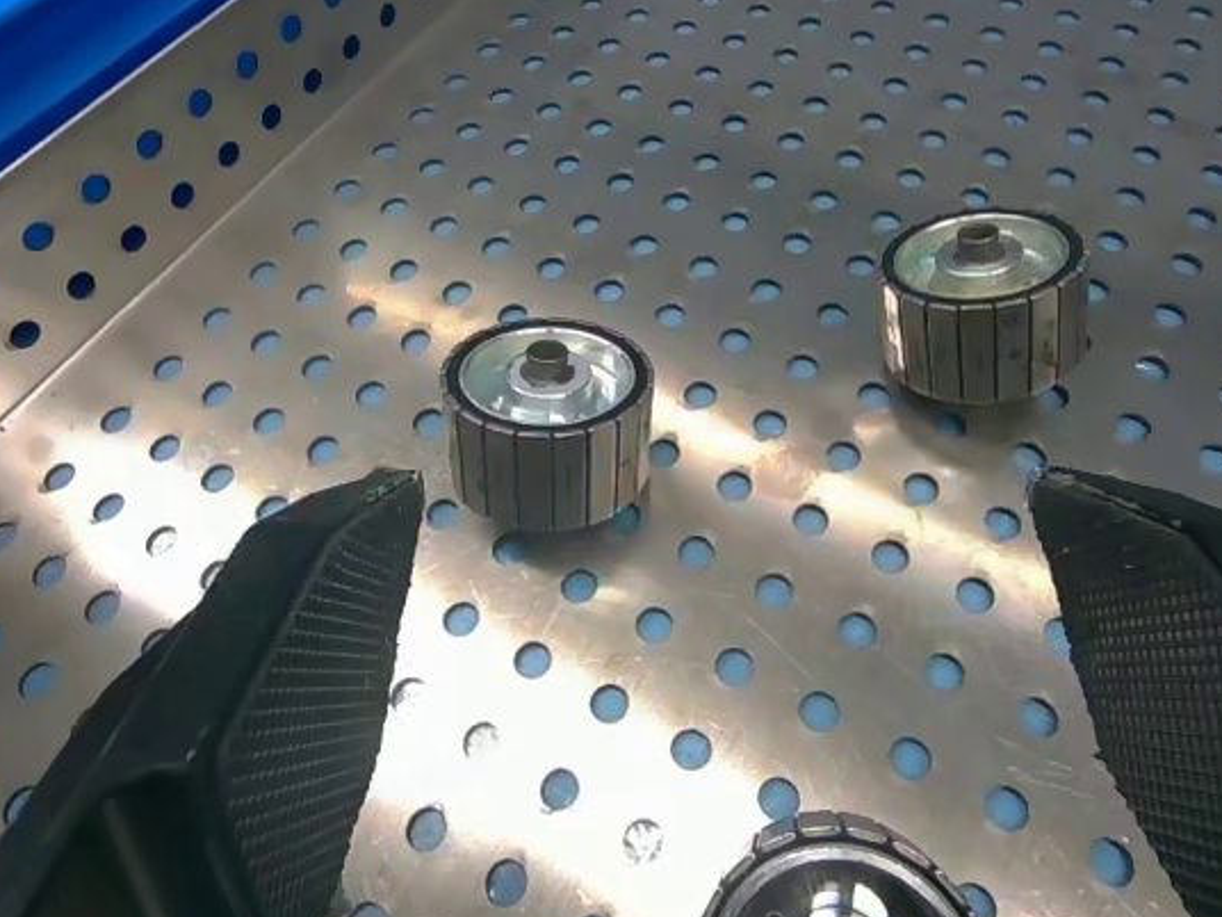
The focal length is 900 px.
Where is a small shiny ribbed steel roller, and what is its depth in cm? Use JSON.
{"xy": [550, 398], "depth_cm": 16.2}
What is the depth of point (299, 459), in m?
0.193
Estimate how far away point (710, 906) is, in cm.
12.1
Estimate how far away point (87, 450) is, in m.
0.195
